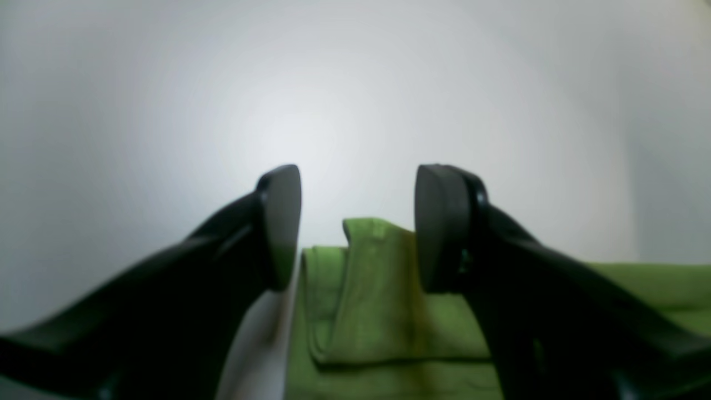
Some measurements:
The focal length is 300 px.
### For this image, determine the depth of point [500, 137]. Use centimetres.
21.3

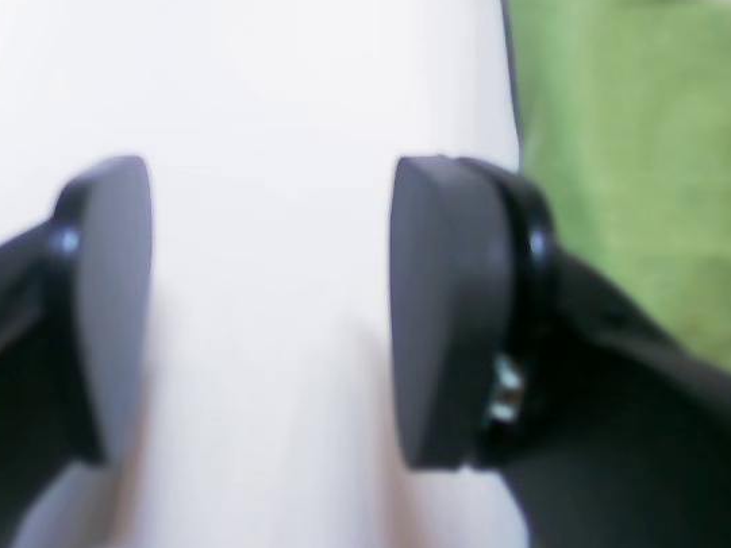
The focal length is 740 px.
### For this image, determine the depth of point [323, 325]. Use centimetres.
16.5

